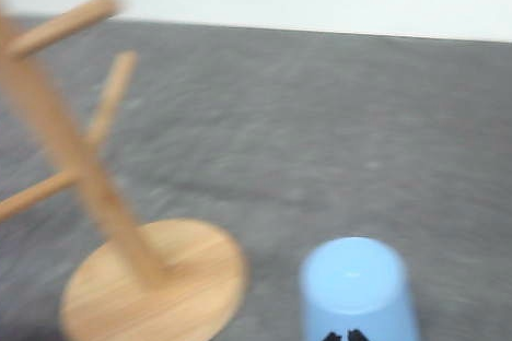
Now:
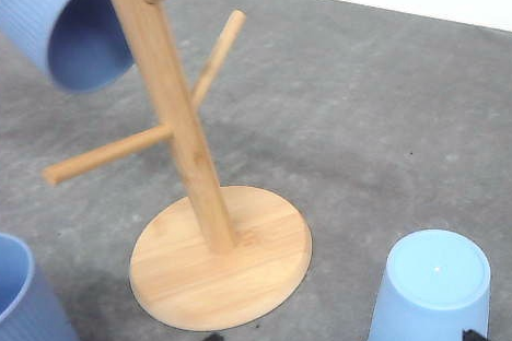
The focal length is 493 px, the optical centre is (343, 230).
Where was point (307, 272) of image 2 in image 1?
[245, 296]
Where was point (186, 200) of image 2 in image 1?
[112, 242]
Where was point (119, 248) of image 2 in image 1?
[50, 300]
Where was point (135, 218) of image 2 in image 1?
[62, 267]
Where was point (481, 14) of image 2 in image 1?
[387, 25]
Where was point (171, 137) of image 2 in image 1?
[77, 183]
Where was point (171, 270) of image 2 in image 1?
[102, 316]
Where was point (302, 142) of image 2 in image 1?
[226, 169]
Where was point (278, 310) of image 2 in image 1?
[217, 339]
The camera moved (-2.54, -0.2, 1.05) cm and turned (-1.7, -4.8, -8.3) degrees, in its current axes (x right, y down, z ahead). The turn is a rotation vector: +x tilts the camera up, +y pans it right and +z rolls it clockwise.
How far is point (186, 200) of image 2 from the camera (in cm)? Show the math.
Match in image 1: (112, 242)
Lens distortion: small
With the camera's turn undone = (112, 242) rotated by (1.7, 4.8, 8.3) degrees = (162, 198)
Parallax in x = 162 - 186 = -24 px
Pixels from centre = 162 - 343 = -181 px
Depth = (focal length * move right - pixels from centre * move ahead) / parallax = (493 * (-2.54) - (-181) * 1.05) / (-24) = (-1252.22 - (-190.05)) / (-24) = -1062.17 / (-24) = 44.3 cm
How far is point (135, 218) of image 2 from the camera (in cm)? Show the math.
Match in image 1: (62, 267)
Lens distortion: small
With the camera's turn undone = (62, 267) rotated by (1.7, 4.8, 8.3) degrees = (113, 215)
Parallax in x = 113 - 135 = -22 px
Pixels from centre = 113 - 343 = -230 px
Depth = (focal length * move right - pixels from centre * move ahead) / parallax = (493 * (-2.54) - (-230) * 1.05) / (-22) = (-1252.22 - (-241.5)) / (-22) = -1010.72 / (-22) = 45.9 cm
